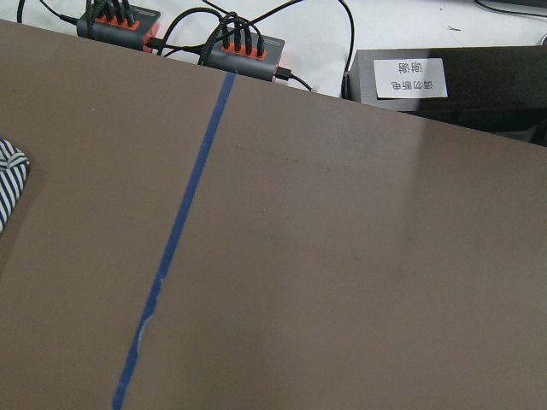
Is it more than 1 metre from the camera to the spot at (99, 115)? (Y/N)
N
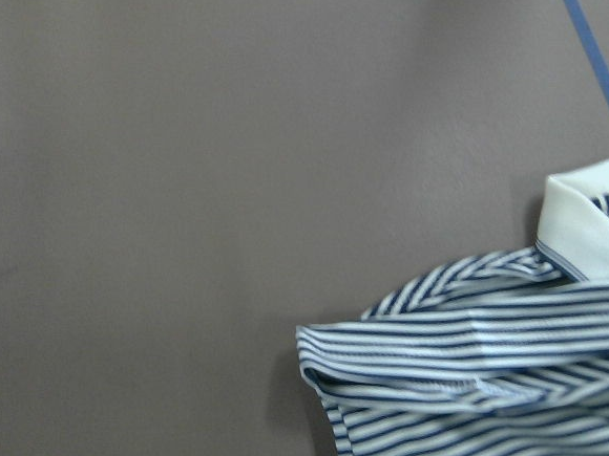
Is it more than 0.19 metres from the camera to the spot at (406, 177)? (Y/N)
Y
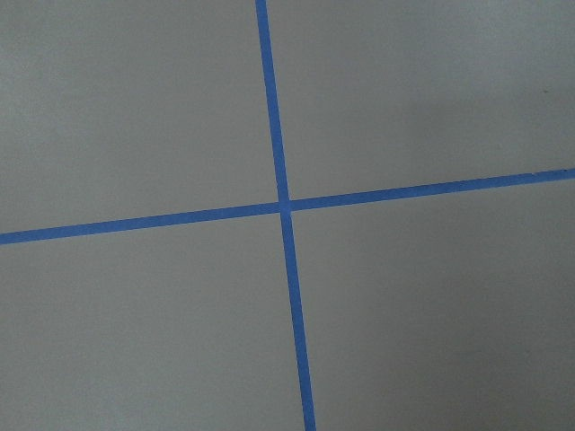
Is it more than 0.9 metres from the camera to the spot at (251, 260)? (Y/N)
N
